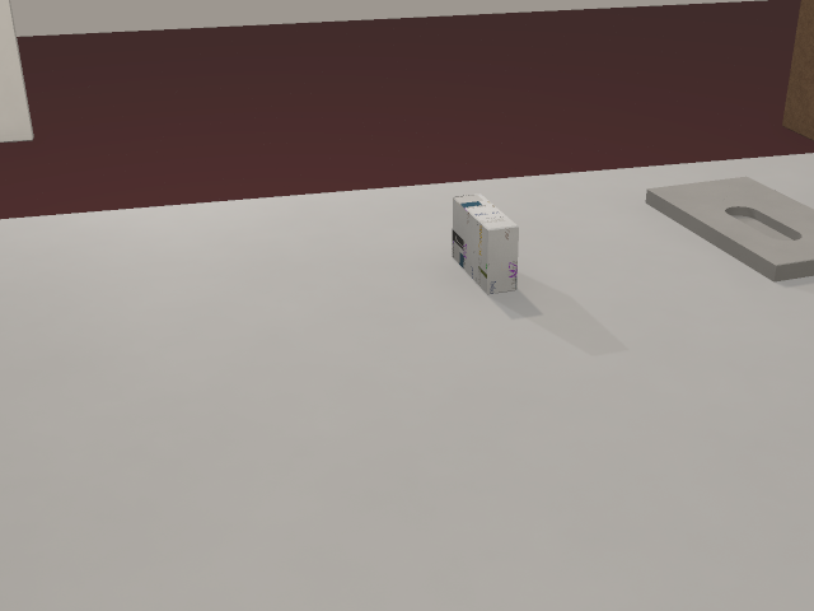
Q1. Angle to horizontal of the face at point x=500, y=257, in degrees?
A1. 90

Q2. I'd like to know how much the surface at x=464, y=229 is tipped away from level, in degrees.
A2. 90

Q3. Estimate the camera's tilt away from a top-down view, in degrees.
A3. 65

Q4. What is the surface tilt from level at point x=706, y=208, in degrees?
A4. 0

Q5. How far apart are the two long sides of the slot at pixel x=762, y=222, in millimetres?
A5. 24

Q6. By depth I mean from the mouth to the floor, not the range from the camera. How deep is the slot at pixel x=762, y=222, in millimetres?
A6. 7

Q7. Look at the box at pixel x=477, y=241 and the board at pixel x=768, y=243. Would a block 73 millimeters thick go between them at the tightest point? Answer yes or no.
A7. Yes.

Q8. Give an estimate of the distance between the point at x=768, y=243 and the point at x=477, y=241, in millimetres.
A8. 199

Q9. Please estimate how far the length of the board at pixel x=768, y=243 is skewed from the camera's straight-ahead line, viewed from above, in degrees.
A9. 18

